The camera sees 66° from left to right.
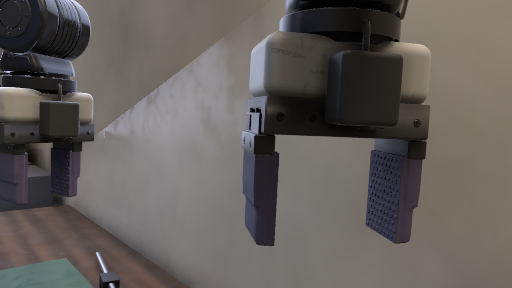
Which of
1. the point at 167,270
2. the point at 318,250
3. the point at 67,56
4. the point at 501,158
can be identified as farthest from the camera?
the point at 167,270

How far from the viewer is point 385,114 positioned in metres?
0.190

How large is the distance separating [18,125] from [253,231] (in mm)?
283

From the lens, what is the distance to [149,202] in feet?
2.219

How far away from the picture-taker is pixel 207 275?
1.788 feet

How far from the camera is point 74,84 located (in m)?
0.417

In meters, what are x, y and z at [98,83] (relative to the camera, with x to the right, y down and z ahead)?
(-0.344, -0.132, 0.855)

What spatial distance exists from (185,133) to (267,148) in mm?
394

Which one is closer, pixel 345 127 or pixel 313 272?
pixel 345 127

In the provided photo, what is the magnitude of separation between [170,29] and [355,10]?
0.471 meters

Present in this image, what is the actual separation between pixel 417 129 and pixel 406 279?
16.4 centimetres

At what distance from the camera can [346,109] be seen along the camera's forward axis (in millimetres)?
185

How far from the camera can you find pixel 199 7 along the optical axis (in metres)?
0.552

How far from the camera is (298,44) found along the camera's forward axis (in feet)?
0.655

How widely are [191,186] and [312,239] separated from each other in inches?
9.19

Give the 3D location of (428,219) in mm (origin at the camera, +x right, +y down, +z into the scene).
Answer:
(137, 60, 310)

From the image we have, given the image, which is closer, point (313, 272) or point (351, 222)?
point (351, 222)

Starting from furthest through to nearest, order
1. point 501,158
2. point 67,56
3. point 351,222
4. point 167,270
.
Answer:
point 167,270
point 67,56
point 351,222
point 501,158

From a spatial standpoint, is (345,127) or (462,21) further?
(462,21)

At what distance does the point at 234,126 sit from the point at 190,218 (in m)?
0.170

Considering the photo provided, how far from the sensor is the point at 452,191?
296 millimetres

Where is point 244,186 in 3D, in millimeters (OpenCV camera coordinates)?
(-7, 26, 239)

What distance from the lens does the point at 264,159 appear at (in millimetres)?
209
